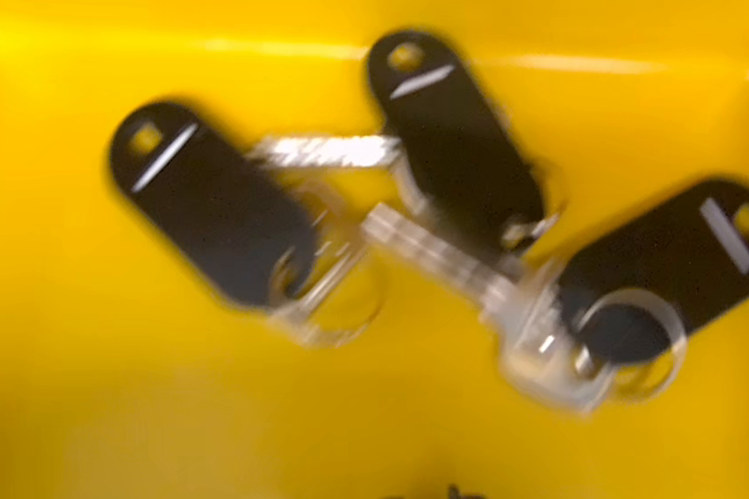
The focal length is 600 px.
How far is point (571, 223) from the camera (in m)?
0.118
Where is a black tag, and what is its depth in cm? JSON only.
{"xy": [187, 178], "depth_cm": 11.8}
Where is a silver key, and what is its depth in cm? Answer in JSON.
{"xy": [551, 372], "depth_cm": 10.9}
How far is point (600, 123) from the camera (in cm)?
12.5
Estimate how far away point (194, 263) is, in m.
0.113
